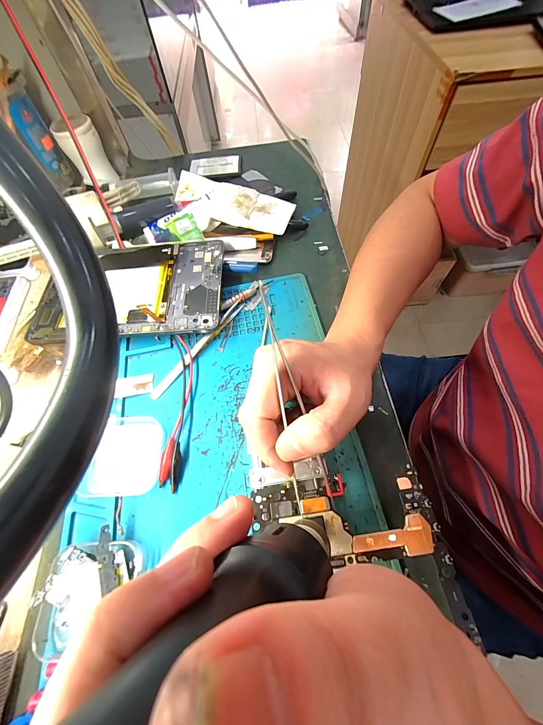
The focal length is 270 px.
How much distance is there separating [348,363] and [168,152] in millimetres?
501

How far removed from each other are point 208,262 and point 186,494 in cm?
24.4

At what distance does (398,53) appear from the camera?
70.0cm

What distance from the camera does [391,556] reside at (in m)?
0.18

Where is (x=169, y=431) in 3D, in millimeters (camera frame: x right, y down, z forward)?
(-94, 63, 252)

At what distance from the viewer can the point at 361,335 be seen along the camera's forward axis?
0.722ft

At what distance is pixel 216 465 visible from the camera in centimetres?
23.5

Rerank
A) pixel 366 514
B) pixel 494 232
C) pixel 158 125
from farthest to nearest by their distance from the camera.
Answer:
pixel 158 125 > pixel 494 232 > pixel 366 514

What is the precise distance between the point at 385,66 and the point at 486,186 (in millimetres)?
820

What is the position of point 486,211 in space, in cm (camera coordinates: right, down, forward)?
(19.7, -13.8, 25.2)

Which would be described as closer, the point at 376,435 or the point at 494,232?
the point at 376,435

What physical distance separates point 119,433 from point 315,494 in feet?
0.58

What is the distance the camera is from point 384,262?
260mm

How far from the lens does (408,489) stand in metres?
0.19

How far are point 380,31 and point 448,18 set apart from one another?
0.22 meters

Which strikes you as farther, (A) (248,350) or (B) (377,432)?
(A) (248,350)

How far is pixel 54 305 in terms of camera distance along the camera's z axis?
307 millimetres

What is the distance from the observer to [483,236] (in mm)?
274

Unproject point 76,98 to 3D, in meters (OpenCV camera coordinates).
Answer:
(-0.266, -0.360, 0.375)

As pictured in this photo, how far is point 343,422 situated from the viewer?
15.1 cm

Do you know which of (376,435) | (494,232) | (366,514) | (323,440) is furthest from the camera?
(494,232)

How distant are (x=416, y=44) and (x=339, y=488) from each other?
921mm
